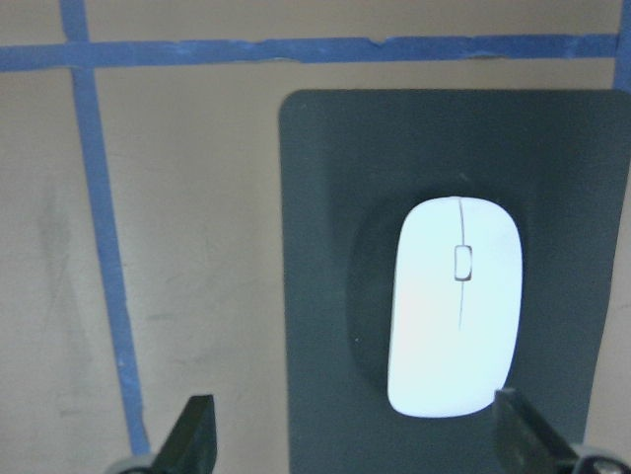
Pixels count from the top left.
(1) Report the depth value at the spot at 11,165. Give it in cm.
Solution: Its depth is about 19.9 cm.
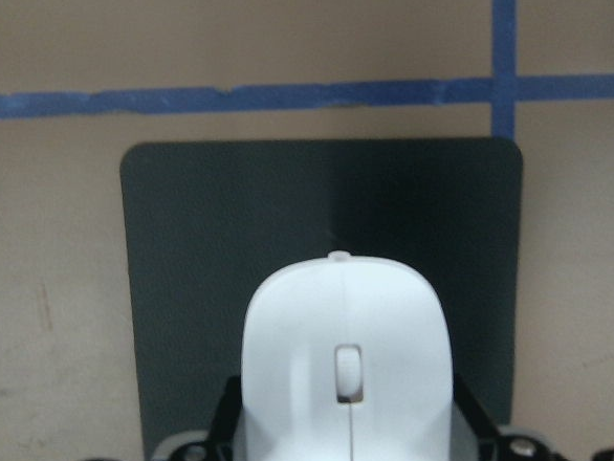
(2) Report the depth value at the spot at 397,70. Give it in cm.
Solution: Its depth is about 19.2 cm.
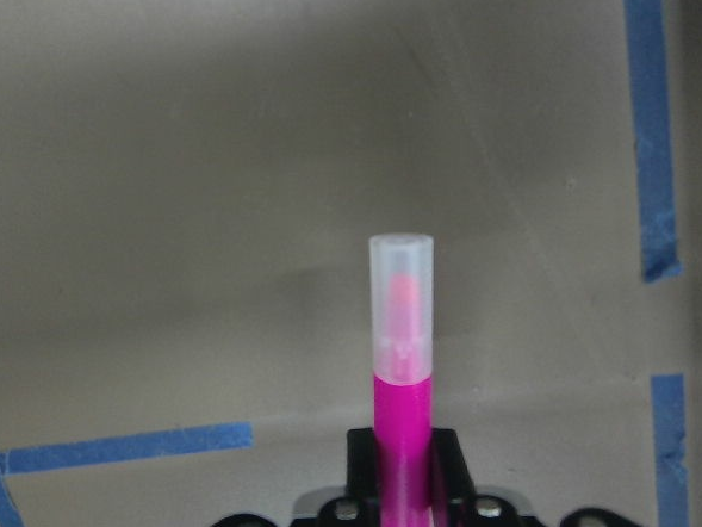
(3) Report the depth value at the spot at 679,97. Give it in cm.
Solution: Its depth is about 15.3 cm.
